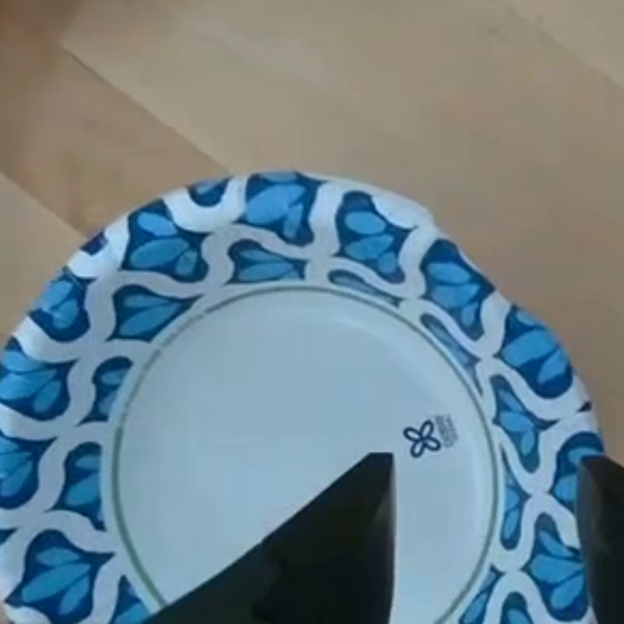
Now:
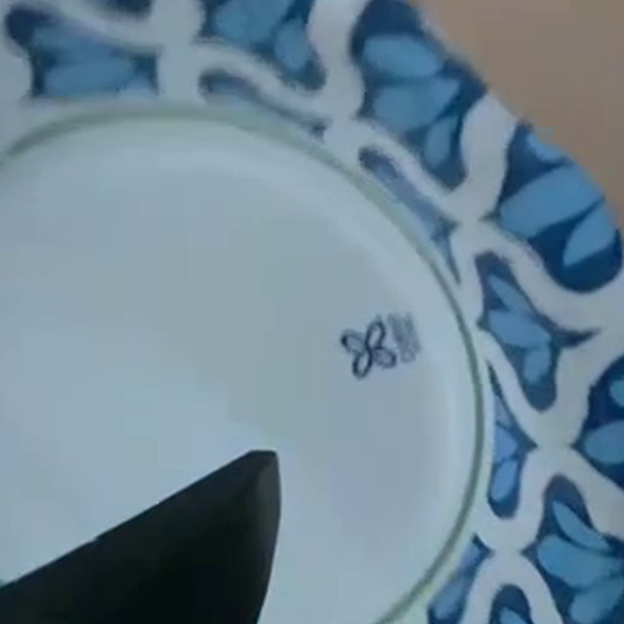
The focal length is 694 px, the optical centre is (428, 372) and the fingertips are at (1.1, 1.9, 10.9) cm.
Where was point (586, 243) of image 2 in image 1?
[550, 370]
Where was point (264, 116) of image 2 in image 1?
[363, 293]
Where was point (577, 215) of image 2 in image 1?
[545, 355]
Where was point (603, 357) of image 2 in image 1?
[563, 435]
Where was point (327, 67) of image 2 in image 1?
[405, 273]
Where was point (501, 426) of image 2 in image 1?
[509, 487]
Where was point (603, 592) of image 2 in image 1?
[571, 585]
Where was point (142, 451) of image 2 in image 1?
[270, 504]
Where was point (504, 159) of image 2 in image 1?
[504, 324]
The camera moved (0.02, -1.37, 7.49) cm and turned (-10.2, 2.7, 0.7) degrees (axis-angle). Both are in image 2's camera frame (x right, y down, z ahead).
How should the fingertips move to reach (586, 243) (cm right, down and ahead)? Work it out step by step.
In image 1: (550, 370)
Lens distortion: small
Corrected for the turn = (550, 370) rotated by (10.2, -2.7, -0.7) degrees = (517, 244)
Parallax in x = 517 − 586 = -69 px
Pixels from centre = 517 − 428 = 89 px
Depth = (focal length × move right − pixels from centre × move ahead) ÷ parallax = (694 × 0.02 − 89 × 7.49) ÷ (-69) = (13.88 − 666.61) ÷ (-69) = -652.73 ÷ (-69) = 9.5 cm
Right of the camera = (x − centre x) × depth ÷ focal length = (586 − 428) × 9.5 ÷ 694 = 2.2 cm
Down from the camera = (y − centre y) × depth ÷ focal length = (243 − 372) × 9.5 ÷ 694 = -1.8 cm
Offset = (right, down, depth) − fingertips = (2.2, -1.8, 9.5) − (1.1, 1.9, 10.9) = (1.1, -3.7, -1.4) cm
Between the fingers? no
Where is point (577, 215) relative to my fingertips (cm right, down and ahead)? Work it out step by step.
In image 1: (545, 355)
Lens distortion: small
Corrected for the turn = (545, 355) rotated by (10.2, -2.7, -0.7) degrees = (513, 229)
Parallax in x = 513 − 577 = -64 px
Pixels from centre = 513 − 428 = 85 px
Depth = (focal length × move right − pixels from centre × move ahead) ÷ parallax = (694 × 0.02 − 85 × 7.49) ÷ (-64) = (13.88 − 636.65) ÷ (-64) = -622.77 ÷ (-64) = 9.7 cm
Right of the camera = (x − centre x) × depth ÷ focal length = (577 − 428) × 9.7 ÷ 694 = 2.1 cm
Down from the camera = (y − centre y) × depth ÷ focal length = (215 − 372) × 9.7 ÷ 694 = -2.2 cm
Offset = (right, down, depth) − fingertips = (2.1, -2.2, 9.7) − (1.1, 1.9, 10.9) = (1.0, -4.1, -1.2) cm
Between the fingers? no
